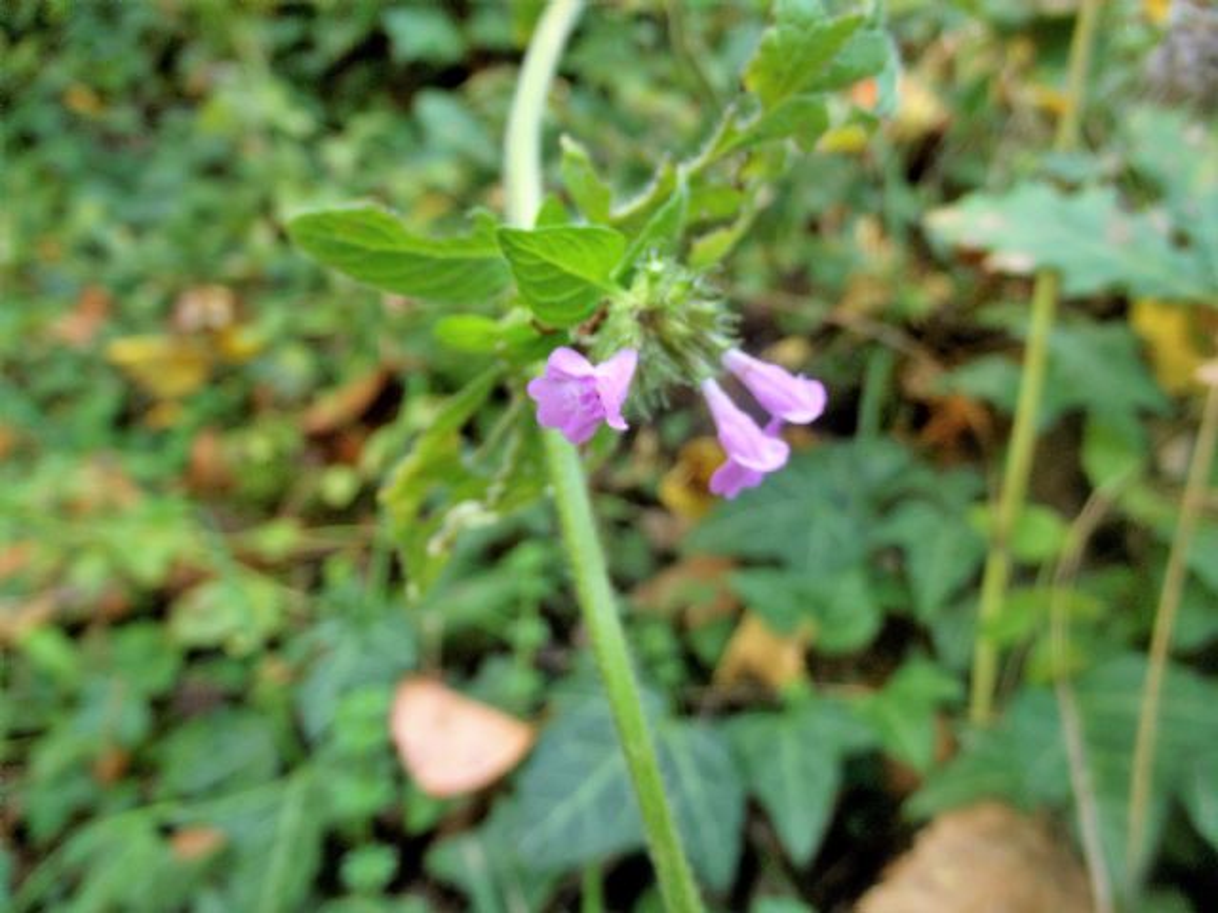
dist the purple flower located at (x=741, y=446) to the pink-purple flower petal located at (x=583, y=392) ... 0.028 meters.
distance from the tan object on ground located at (x=453, y=738) to point (x=895, y=737) ... 0.086 meters.
true distance point (x=1165, y=396) to point (x=1201, y=767) ... 0.091 meters.
farther item, point (x=244, y=634) vs point (x=895, y=737) ... Point (x=244, y=634).
camera depth of the purple flower located at (x=741, y=446) ... 0.204 meters.
the pink-purple flower petal located at (x=583, y=392) depth value ... 0.185 meters.
which nearer the tan object on ground located at (x=453, y=738) or point (x=1201, y=767) ... Point (x=1201, y=767).
point (x=1165, y=396) range from camera ... 0.338 meters.
